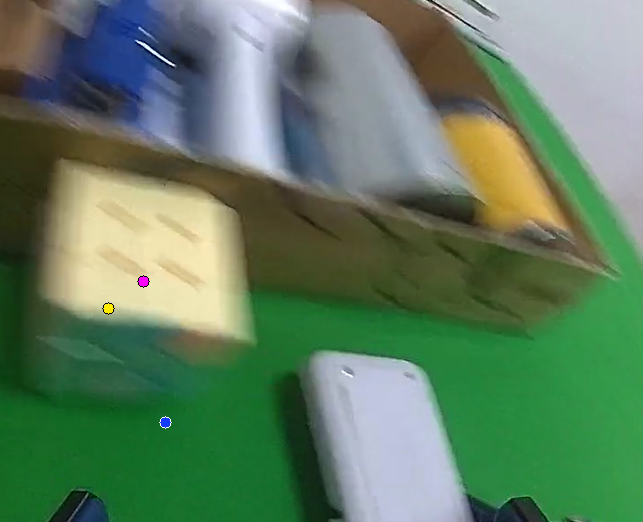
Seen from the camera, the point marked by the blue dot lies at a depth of 0.19 m.
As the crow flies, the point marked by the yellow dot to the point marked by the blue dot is 0.07 m.
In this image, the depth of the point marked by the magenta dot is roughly 0.15 m.
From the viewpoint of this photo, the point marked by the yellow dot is 0.14 m away.
